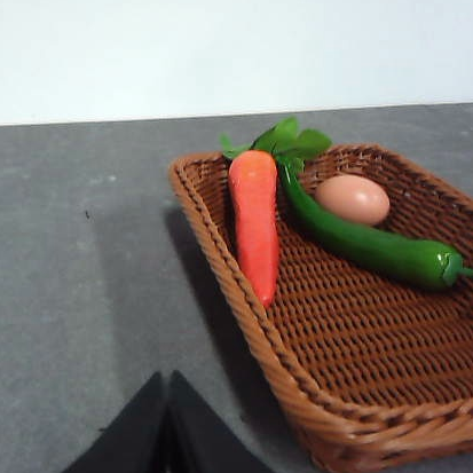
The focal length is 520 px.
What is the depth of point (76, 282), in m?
0.394
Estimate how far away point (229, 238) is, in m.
0.412
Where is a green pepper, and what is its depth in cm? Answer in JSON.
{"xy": [425, 265], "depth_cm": 33.6}
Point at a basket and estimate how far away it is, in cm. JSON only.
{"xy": [389, 373], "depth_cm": 29.4}
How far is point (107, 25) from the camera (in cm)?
67.6
